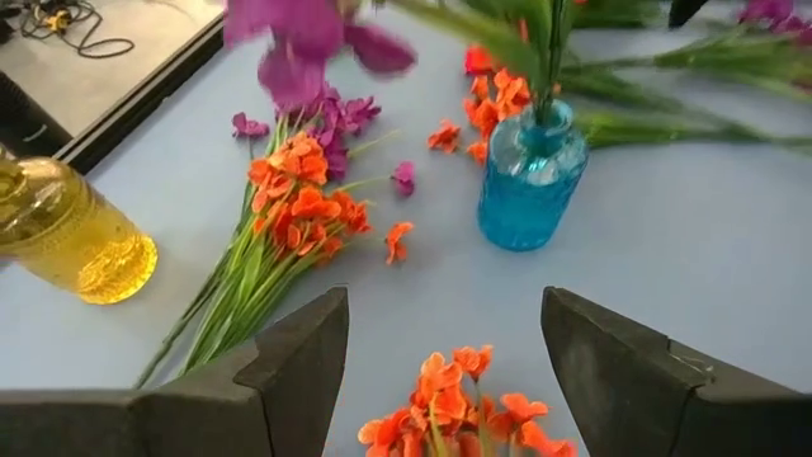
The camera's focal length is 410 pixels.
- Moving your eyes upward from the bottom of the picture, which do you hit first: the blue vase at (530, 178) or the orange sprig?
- The orange sprig.
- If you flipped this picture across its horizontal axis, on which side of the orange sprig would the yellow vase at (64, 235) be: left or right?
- Left.
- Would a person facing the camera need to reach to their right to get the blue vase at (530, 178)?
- No.
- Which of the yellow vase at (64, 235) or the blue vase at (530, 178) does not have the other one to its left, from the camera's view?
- The yellow vase.
